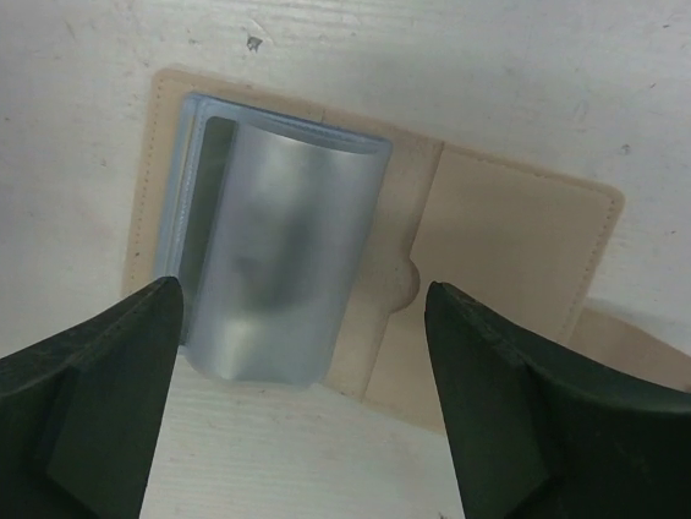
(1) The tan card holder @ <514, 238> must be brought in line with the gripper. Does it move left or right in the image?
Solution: left
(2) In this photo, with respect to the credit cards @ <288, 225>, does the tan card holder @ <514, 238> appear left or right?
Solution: right
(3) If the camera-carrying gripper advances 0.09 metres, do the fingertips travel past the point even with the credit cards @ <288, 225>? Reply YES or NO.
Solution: YES
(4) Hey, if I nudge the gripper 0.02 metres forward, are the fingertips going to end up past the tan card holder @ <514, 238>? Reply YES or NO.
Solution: NO
